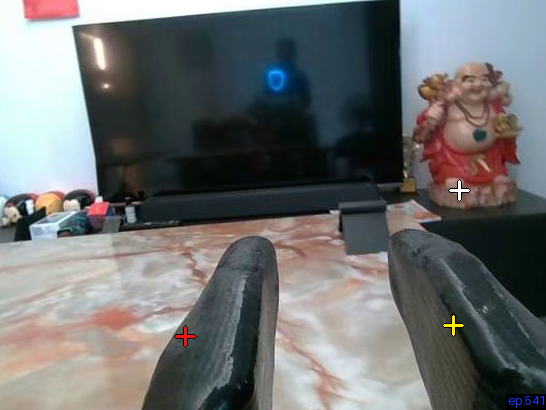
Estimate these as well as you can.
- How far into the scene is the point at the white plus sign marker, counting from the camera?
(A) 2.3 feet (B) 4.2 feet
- B
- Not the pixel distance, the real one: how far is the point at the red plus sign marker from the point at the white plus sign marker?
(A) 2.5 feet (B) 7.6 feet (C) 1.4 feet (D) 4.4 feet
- D
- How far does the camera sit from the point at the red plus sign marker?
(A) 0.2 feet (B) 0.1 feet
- A
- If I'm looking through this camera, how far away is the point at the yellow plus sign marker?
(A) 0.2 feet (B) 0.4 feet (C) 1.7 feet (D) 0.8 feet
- A
